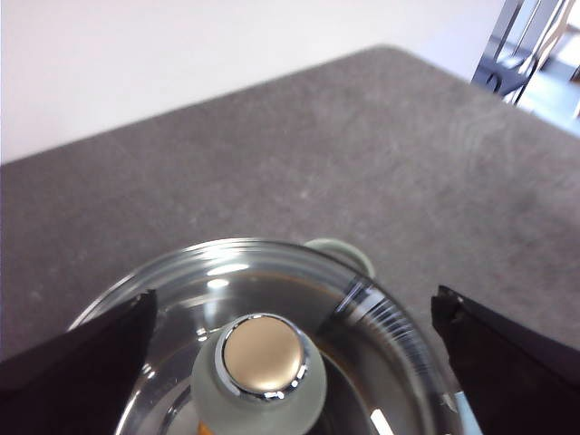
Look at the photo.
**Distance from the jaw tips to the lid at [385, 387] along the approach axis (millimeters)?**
126 millimeters

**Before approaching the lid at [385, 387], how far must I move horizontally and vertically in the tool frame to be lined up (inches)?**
right by 2.6 inches, down by 6.0 inches

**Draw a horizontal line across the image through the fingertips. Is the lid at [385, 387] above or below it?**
below

